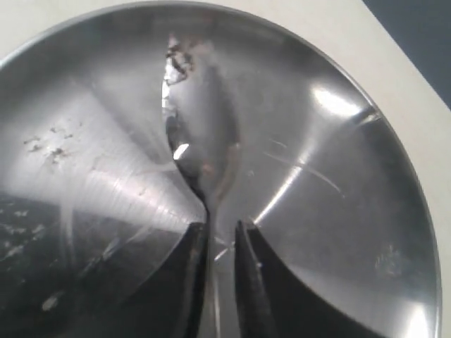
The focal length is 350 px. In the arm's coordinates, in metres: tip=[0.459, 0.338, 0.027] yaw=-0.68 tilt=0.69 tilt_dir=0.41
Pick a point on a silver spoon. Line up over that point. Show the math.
Silver spoon: pixel (202, 137)
Where the gripper would land: (185, 245)
Gap right in the picture: about 0.008 m
Gap up in the picture: about 0.054 m
Picture right, in the arm's axes = (cos(yaw), sin(yaw)) = (cos(-0.68), sin(-0.68)) = (0.778, -0.629)
Picture up, in the arm's axes = (-sin(yaw), cos(yaw)) = (0.629, 0.778)
Move = gap right * picture right + gap up * picture up = 0.008 * (0.778, -0.629) + 0.054 * (0.629, 0.778) = (0.040, 0.037) m
Target = tip + move = (0.459, 0.338) + (0.040, 0.037) = (0.499, 0.375) m
Length of the move = sqrt(0.040^2 + 0.037^2) = 0.054 m
Lined up before moving (within 0.02 m)? 0.054 >= 0.02, so no
